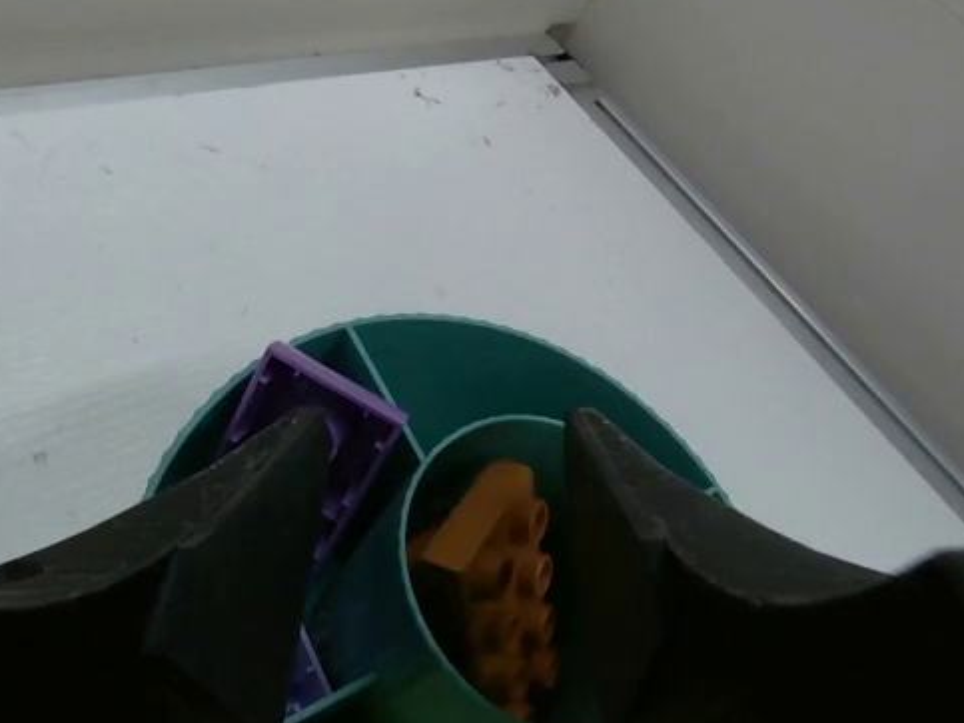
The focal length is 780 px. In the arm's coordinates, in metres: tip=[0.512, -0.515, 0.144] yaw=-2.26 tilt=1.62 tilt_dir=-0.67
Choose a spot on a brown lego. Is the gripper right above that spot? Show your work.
Brown lego: at (489, 536)
Going straight down, the gripper lands at: (418, 455)
Gap right in the picture ≈ 0.016 m
Gap up in the picture ≈ -0.014 m
Picture right, in the arm's axes = (cos(yaw), sin(yaw)) = (cos(-2.26), sin(-2.26)) = (-0.636, -0.772)
Picture up, in the arm's axes = (-sin(yaw), cos(yaw)) = (0.772, -0.636)
Move = gap right × picture right + gap up × picture up = 0.016 × (-0.636, -0.772) + (-0.014) × (0.772, -0.636) = (-0.021, -0.003) m
Goal = tip + move = (0.512, -0.515) + (-0.021, -0.003) = (0.491, -0.518) m
Distance to move = √((-0.021)² + (-0.003)²) = 0.021 m
Lined up (within 0.02 m)? 0.021 ≥ 0.02, so no
